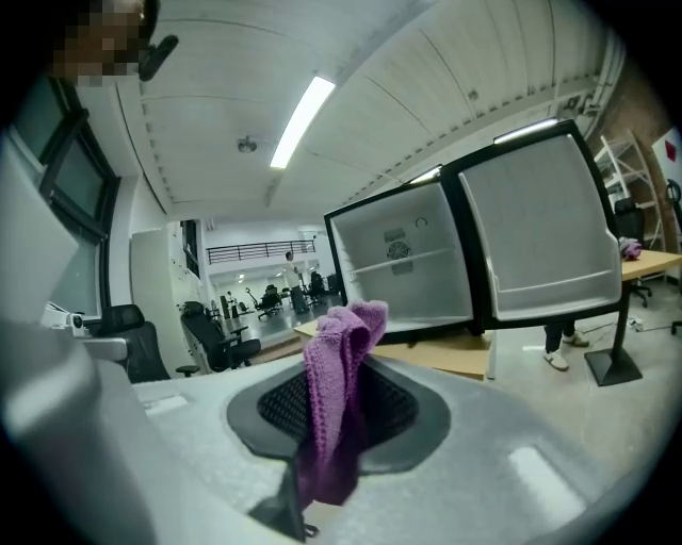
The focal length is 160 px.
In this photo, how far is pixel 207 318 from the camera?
1499 mm

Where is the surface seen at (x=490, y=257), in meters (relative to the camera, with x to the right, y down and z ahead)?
(0.347, -0.042, 0.302)

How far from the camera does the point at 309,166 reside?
2284mm

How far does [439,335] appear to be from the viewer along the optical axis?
0.448m

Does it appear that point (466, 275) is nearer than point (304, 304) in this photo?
Yes

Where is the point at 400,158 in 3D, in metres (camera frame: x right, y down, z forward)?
(1.016, -2.108, 2.447)

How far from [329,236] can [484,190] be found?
1.550ft

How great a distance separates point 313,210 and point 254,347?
3.174 m

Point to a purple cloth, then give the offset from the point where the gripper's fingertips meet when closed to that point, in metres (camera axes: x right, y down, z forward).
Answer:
(333, 373), offset (0.001, -0.001, -0.030)

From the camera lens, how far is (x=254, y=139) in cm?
147.2

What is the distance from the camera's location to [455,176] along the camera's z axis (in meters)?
0.330

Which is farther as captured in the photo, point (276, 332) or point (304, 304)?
point (304, 304)

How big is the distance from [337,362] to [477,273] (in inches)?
16.86

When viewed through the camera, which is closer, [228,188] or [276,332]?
[228,188]

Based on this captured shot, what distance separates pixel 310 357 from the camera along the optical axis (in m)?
0.078

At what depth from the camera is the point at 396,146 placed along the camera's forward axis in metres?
2.134

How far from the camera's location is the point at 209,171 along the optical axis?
1641 mm

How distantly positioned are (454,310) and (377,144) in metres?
2.664
